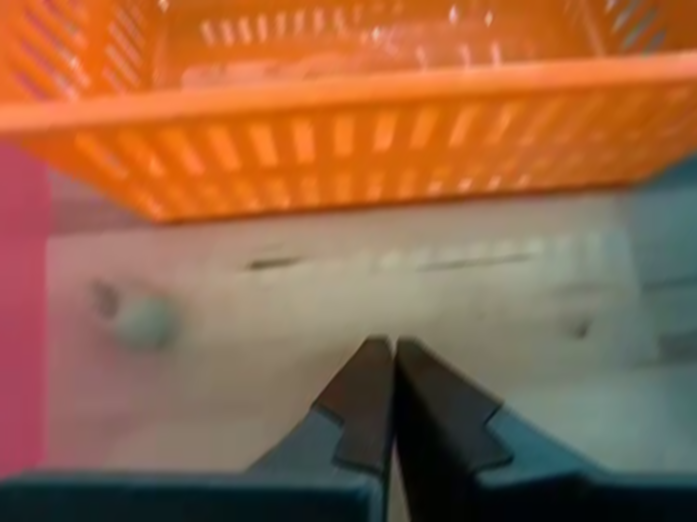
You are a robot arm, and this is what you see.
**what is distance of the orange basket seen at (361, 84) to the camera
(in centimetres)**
7.8

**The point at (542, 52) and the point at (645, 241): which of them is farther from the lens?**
point at (542, 52)

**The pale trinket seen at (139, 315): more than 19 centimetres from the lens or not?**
No.

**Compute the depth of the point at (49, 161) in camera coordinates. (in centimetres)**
9.1

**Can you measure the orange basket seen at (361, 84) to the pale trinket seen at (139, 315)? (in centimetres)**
7.6

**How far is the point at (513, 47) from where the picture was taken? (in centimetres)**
15.4

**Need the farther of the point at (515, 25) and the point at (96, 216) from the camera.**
point at (515, 25)

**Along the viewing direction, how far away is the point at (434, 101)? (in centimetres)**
8.2

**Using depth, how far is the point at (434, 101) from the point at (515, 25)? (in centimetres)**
9.4

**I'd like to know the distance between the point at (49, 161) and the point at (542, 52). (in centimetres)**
12.9

